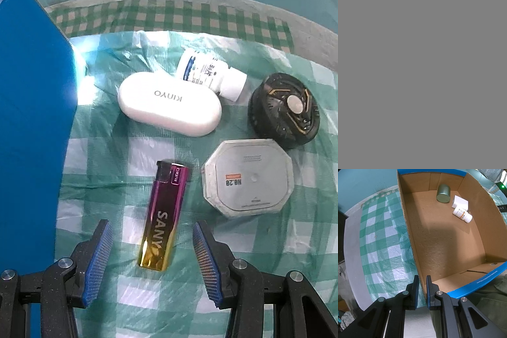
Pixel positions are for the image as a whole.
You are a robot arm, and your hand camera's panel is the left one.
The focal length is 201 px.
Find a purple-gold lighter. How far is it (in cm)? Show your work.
Pixel: (165, 215)
Endpoints: (147, 211), (179, 218)
Span in the image = sqrt((179 - 147)^2 + (218 - 211)^2) = 33 px
Real span: about 2.3 cm
Depth = focal length * real span / span in the image = 201 * 2.3 / 33 = 14.0 cm
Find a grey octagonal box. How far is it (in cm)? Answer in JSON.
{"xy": [248, 177], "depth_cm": 12.2}
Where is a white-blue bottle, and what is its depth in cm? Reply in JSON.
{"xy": [209, 73], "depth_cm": 12.5}
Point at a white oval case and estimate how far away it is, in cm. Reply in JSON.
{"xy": [169, 109], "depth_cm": 12.5}
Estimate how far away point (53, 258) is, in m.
0.150
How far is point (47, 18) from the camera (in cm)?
8.6
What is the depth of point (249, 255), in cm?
13.7
